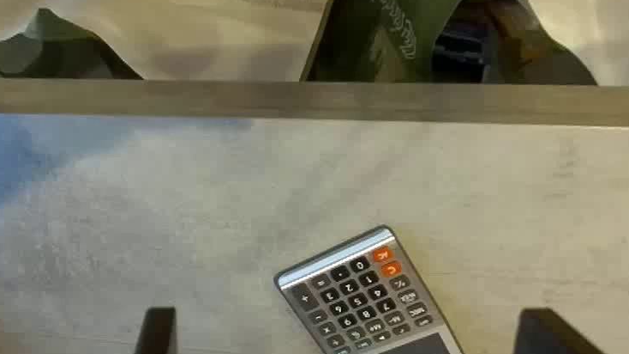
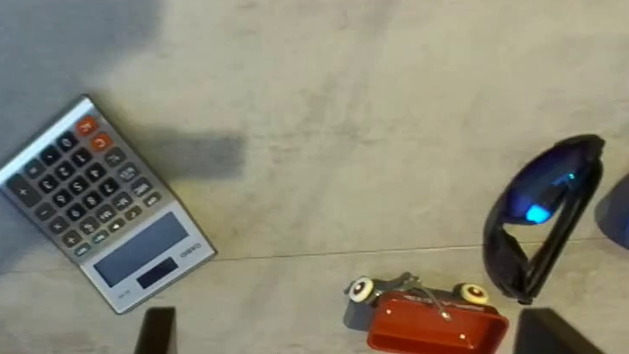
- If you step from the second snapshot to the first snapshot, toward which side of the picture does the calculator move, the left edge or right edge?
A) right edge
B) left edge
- A
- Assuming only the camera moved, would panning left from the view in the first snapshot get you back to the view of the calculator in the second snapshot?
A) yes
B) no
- B
